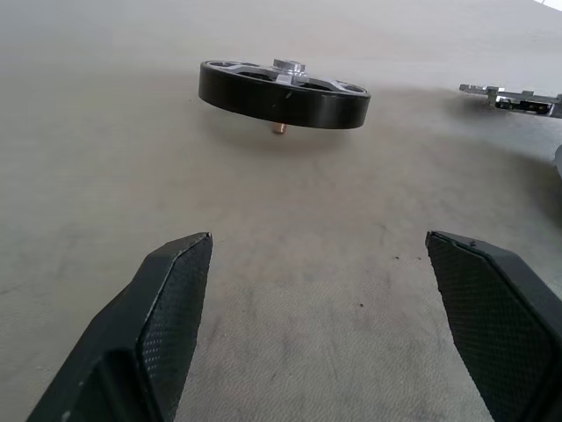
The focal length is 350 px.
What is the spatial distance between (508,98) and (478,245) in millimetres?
185

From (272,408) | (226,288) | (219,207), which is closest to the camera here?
(272,408)

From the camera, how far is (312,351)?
3.76 inches

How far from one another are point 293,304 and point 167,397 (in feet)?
0.156

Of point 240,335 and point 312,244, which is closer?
point 240,335

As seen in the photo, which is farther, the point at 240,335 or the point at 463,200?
the point at 463,200

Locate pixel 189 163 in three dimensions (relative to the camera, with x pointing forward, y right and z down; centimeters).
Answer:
(15.1, -4.1, -2.2)

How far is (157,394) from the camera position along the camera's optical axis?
0.062 metres

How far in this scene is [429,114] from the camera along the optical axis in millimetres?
218

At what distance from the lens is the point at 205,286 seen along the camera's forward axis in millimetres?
100

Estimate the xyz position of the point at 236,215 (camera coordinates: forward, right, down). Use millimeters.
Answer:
(131, -17, 1)

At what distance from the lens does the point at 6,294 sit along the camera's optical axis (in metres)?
0.096

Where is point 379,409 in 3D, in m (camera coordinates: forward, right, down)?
(0.085, 0.024, 0.049)

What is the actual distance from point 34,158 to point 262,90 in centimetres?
9.7

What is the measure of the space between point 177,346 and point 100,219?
0.224 ft

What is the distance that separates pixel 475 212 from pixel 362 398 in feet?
0.337

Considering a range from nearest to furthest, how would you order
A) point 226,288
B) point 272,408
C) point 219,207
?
point 272,408 < point 226,288 < point 219,207

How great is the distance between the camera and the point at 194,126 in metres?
0.172

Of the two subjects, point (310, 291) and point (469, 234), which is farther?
point (469, 234)

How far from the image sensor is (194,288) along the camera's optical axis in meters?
0.088

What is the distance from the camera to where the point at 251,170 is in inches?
6.04

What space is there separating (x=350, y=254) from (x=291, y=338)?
4.0 cm

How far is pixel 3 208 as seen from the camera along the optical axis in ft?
0.391
